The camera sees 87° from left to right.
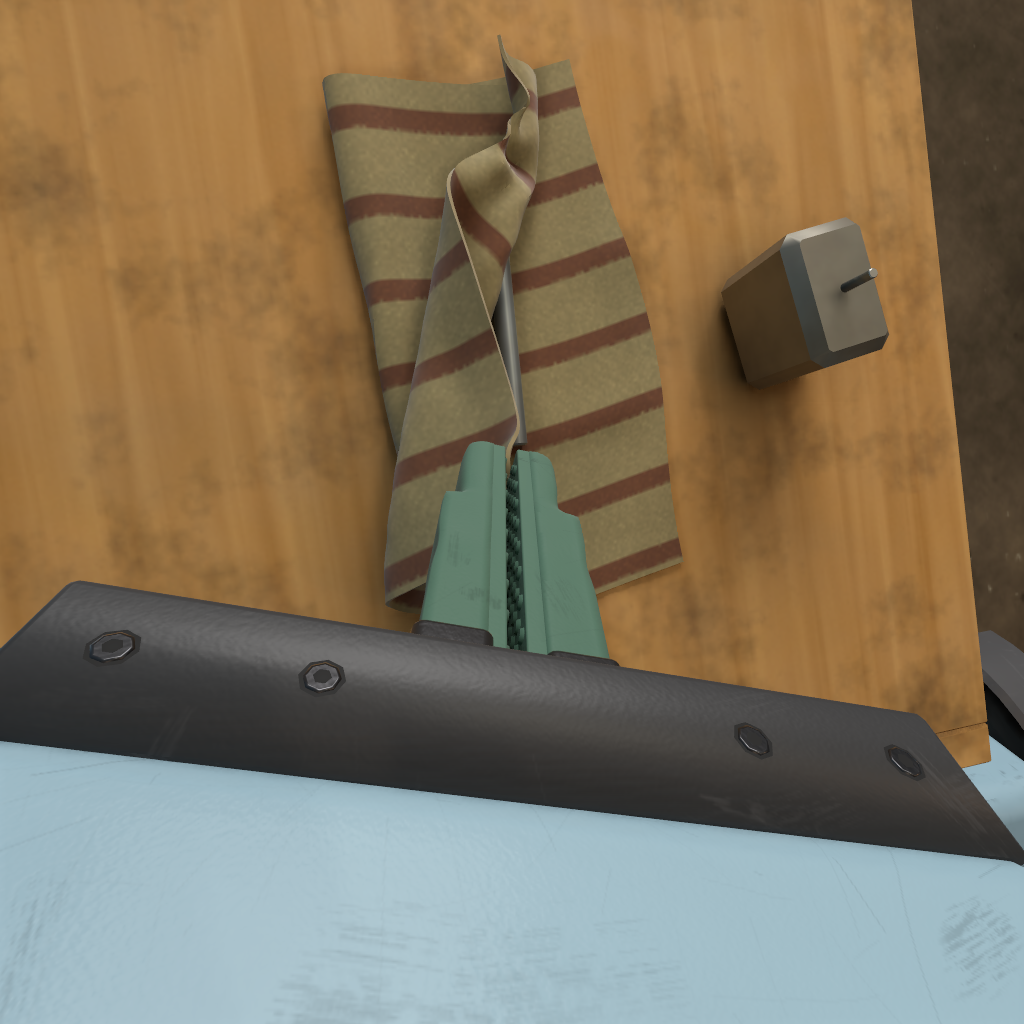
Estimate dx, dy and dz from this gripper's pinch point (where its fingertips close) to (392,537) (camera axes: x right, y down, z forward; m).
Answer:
(-0.037, 0.018, 0.026)

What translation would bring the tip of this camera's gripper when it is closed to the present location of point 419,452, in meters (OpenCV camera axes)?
(-0.028, -0.010, 0.022)

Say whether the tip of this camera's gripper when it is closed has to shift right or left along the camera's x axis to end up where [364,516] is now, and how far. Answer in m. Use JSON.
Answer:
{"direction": "left", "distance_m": 0.052}

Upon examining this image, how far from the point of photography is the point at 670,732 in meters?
0.062

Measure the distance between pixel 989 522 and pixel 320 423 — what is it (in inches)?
43.28

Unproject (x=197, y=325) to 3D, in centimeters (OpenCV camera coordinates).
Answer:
(-11.2, -6.6, 19.1)

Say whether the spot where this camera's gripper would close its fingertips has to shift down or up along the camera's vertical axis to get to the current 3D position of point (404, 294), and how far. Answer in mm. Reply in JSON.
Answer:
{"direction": "up", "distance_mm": 68}

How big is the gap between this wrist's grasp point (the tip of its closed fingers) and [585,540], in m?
0.069

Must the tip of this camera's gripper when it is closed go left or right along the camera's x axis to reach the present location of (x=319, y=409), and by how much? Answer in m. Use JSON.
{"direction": "left", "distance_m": 0.068}

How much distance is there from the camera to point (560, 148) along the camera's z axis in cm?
20.5

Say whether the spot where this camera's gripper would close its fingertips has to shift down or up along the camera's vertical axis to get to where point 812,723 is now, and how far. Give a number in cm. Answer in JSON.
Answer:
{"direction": "down", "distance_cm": 3.7}

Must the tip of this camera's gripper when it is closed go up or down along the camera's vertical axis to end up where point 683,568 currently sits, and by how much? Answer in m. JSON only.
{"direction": "down", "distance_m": 0.032}

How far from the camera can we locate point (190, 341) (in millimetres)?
191

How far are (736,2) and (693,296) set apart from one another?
0.384 feet

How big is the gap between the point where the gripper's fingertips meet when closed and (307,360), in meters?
0.096

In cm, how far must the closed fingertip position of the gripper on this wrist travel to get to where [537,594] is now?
6.0

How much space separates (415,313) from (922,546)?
231 millimetres

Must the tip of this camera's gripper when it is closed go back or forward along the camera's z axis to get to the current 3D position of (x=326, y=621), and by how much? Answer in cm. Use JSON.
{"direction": "back", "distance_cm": 8.8}

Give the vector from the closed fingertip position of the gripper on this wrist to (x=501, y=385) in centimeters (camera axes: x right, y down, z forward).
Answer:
(-0.1, -3.0, 1.5)

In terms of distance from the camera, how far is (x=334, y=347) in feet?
0.647
